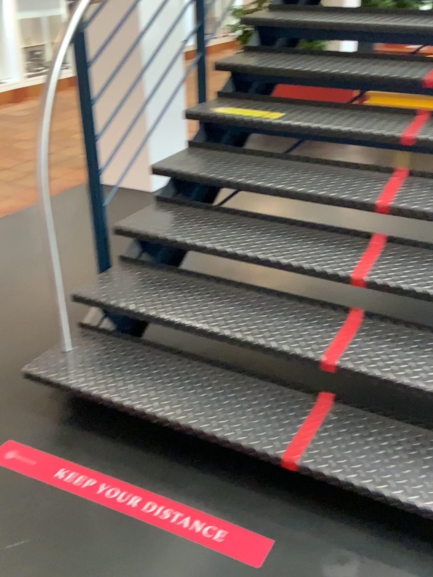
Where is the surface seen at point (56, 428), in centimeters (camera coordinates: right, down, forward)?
(-57, 49, 227)

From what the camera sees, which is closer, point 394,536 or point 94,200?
point 394,536

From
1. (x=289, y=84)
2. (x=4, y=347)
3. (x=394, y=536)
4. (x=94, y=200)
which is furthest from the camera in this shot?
(x=289, y=84)

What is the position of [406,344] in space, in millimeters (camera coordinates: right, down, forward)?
(633, 187, 2096)

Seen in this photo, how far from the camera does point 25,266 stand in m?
3.45

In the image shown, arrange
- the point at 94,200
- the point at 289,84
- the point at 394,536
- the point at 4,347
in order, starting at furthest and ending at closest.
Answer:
the point at 289,84
the point at 4,347
the point at 94,200
the point at 394,536

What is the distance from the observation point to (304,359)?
2.27 meters

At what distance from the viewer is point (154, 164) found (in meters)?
2.79

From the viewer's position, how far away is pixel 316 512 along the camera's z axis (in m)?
1.88

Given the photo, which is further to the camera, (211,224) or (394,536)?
(211,224)

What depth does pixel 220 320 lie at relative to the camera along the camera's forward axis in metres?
2.24

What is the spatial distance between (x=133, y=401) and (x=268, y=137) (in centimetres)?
134

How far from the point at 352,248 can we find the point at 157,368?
0.86m

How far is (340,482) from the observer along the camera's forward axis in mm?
1845

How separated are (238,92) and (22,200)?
6.75 ft

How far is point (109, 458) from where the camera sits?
2.12m

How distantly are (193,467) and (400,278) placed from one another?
0.95 meters

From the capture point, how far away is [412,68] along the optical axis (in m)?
2.83

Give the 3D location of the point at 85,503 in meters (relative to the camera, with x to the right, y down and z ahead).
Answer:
(-0.39, 0.65, 1.94)

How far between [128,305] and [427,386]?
3.64 ft

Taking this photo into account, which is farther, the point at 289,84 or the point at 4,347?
the point at 289,84

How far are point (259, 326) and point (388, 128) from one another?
1.12 meters

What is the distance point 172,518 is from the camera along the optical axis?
6.16ft
